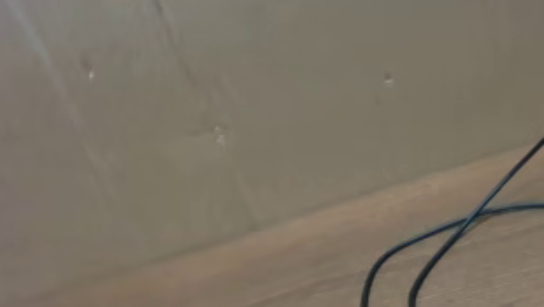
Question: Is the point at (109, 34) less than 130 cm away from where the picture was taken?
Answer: yes

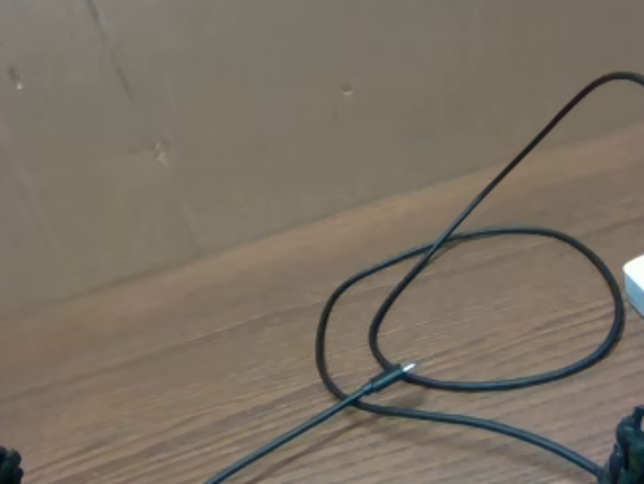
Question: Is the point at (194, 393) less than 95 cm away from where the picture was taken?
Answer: yes

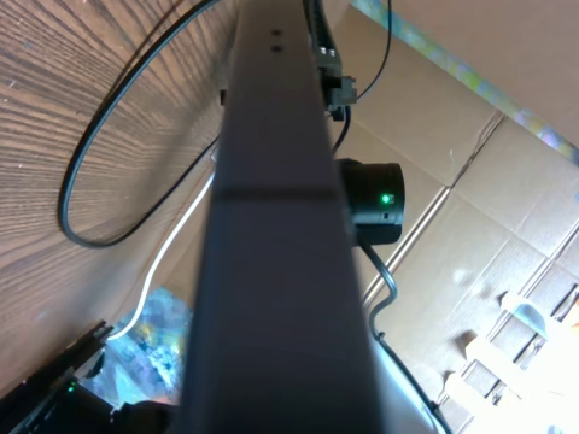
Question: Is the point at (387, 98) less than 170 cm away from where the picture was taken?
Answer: yes

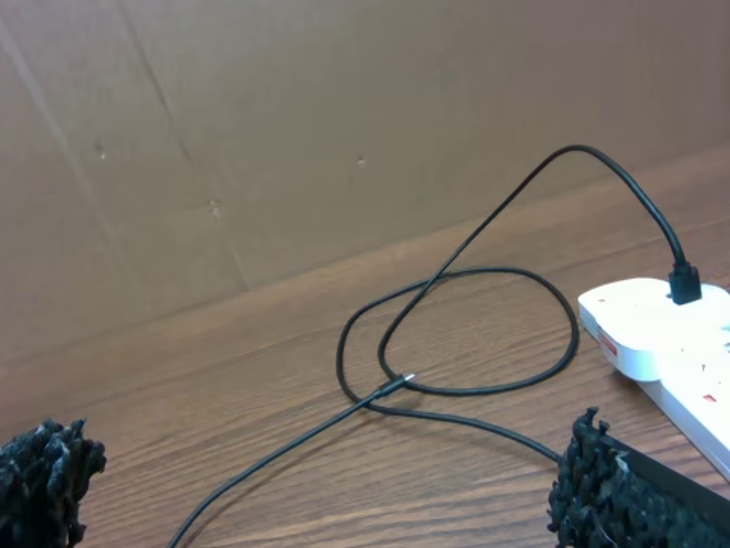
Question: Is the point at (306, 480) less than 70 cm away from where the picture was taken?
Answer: yes

